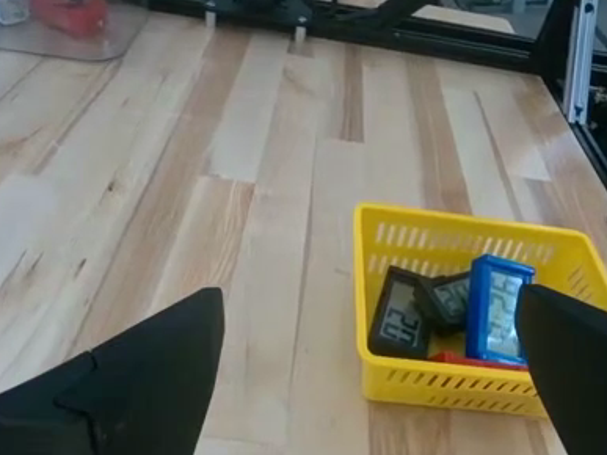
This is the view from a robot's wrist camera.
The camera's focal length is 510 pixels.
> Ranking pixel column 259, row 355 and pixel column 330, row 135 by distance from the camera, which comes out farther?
pixel column 330, row 135
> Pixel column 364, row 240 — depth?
approx. 32.2 cm
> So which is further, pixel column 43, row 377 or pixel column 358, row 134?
pixel column 358, row 134
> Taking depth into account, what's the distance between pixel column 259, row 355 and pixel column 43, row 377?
approx. 23.6 cm
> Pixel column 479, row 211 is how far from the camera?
approx. 41.8 cm
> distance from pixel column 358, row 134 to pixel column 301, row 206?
approx. 12.4 cm
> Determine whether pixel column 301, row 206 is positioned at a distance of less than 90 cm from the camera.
yes
